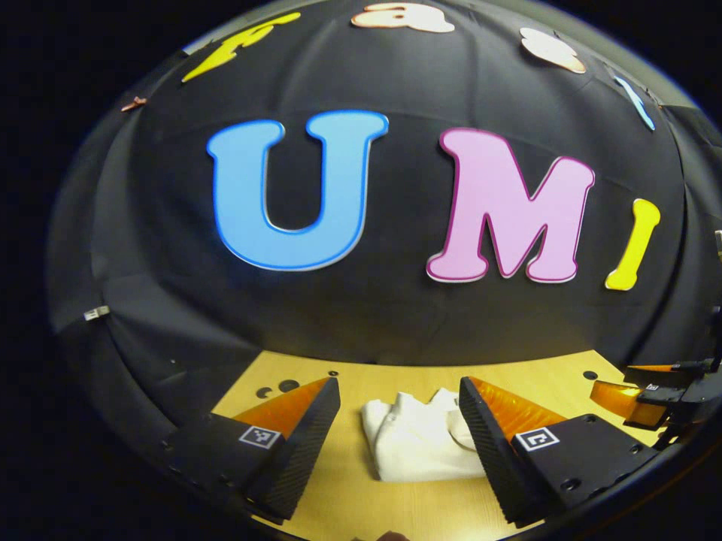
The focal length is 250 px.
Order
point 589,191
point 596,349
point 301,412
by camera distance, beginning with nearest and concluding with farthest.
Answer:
1. point 301,412
2. point 589,191
3. point 596,349

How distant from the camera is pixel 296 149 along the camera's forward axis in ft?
1.124

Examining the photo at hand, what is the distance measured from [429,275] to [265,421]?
0.373 m

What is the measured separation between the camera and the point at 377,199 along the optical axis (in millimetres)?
366

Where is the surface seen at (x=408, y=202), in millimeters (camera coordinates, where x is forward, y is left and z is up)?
(362, -71, 123)

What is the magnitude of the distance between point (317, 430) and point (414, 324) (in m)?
0.404

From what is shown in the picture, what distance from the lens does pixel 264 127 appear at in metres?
0.328

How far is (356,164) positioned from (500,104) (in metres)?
0.289

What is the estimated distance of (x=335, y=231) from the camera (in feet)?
1.285

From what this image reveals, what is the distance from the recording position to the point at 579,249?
1.117 ft

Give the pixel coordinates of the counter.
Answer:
(374, 511)

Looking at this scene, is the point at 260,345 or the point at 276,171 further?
the point at 260,345

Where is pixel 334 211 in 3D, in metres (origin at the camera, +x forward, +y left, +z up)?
(0.378, 0.045, 0.107)

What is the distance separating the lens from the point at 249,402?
43.7 centimetres

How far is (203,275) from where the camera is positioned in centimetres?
47.0

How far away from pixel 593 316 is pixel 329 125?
78.3 centimetres

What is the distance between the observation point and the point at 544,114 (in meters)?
0.258

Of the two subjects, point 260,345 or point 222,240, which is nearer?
point 222,240
